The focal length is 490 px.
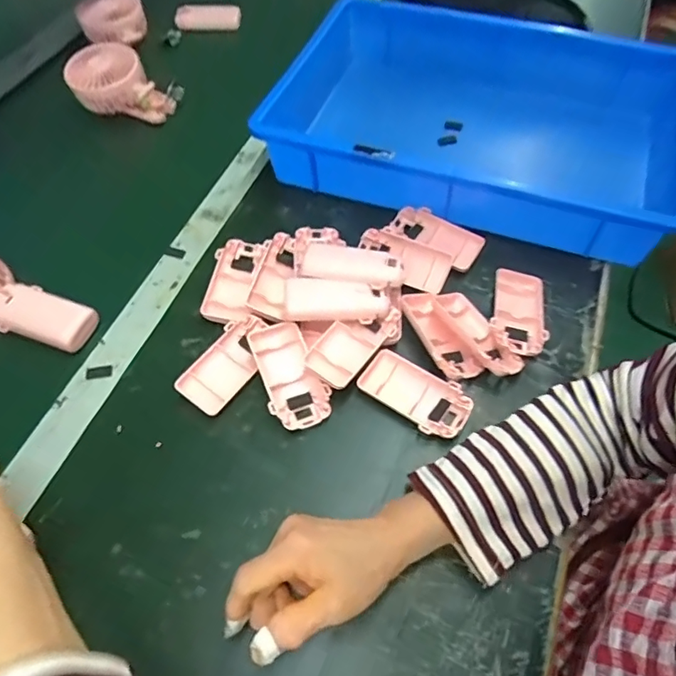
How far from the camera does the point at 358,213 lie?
1.845ft

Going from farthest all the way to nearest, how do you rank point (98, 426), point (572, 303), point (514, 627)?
point (572, 303)
point (98, 426)
point (514, 627)

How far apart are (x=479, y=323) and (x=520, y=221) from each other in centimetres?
12.0

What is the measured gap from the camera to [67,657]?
0.259 meters

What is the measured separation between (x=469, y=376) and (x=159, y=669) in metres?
0.318

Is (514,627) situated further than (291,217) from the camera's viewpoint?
No

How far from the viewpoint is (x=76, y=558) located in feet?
1.247

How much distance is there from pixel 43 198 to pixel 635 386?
2.560 ft

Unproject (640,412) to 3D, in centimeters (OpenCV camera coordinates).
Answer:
(20.6, 5.1, 31.9)

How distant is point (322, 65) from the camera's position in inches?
24.96

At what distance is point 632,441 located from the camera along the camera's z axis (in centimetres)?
33.1

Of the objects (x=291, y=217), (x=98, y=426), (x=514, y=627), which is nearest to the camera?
(x=514, y=627)

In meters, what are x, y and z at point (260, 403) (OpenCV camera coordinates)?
(-0.067, 0.058, 0.435)

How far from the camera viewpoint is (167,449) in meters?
0.418

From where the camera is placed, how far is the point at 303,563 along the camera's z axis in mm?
301

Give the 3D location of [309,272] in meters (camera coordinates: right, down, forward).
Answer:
(-0.024, -0.060, 0.458)

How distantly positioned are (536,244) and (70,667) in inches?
20.04

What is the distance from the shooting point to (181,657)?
337 mm

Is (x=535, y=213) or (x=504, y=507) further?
(x=535, y=213)

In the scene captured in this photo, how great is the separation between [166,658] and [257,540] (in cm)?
9.3

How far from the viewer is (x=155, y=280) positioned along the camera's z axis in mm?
512

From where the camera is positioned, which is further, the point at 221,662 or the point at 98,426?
the point at 98,426

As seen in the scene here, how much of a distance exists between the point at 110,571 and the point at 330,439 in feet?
0.619
